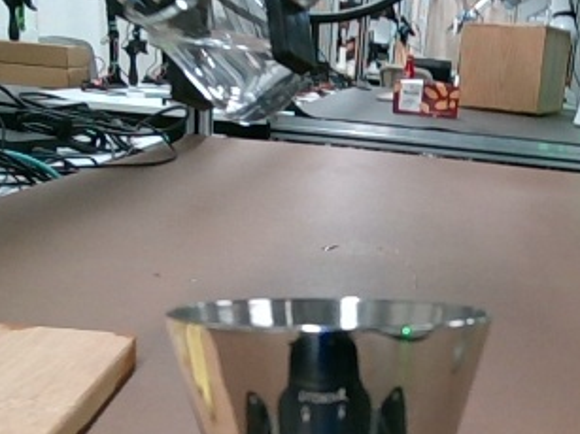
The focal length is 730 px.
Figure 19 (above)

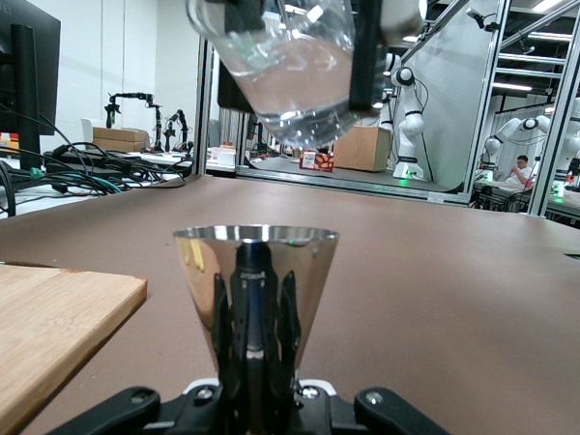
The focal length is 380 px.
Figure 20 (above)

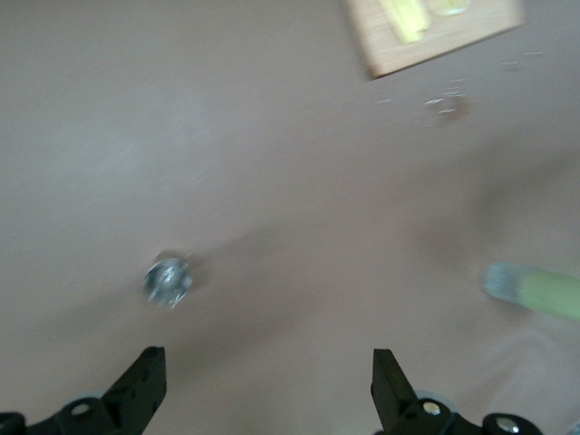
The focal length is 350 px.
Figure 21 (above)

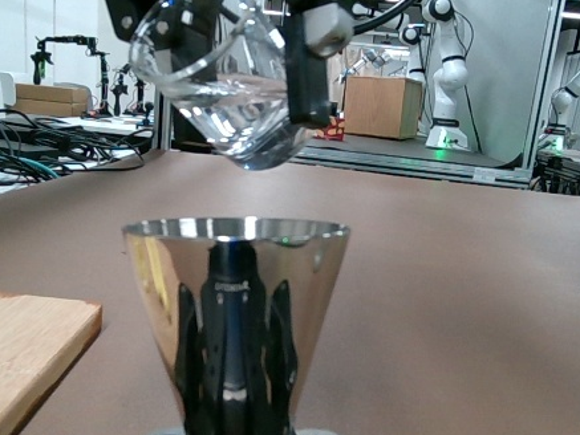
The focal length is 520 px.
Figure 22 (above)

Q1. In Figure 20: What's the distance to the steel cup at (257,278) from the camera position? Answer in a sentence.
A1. The camera is separated from the steel cup at (257,278) by 93 millimeters.

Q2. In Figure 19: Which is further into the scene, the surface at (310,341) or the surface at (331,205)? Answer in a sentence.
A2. Of the surface at (310,341) and the surface at (331,205), the one with the larger depth is the surface at (331,205).

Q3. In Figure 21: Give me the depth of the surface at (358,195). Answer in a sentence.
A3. The estimated depth of the surface at (358,195) from the camera is 582 millimeters.

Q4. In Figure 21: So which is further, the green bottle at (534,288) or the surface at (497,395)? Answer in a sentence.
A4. In terms of distance to the camera, between the green bottle at (534,288) and the surface at (497,395) the larger belongs to the surface at (497,395).

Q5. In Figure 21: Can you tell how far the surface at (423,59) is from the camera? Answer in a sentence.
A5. From where the picture was taken, the surface at (423,59) is about 582 millimeters away.

